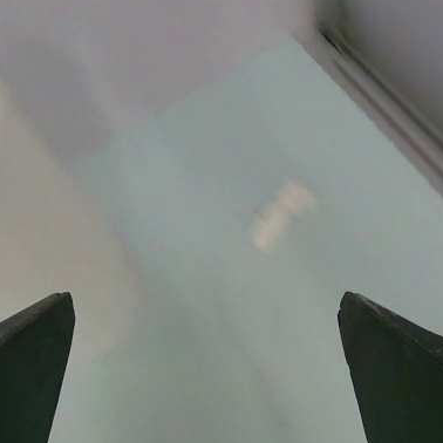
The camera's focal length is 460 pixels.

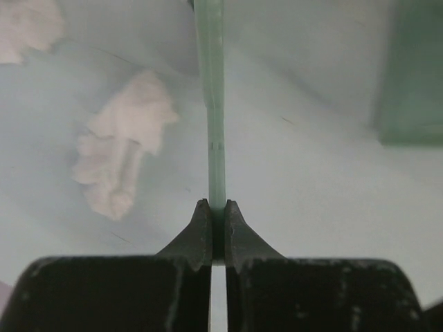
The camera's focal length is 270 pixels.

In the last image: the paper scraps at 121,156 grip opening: 55 mm.
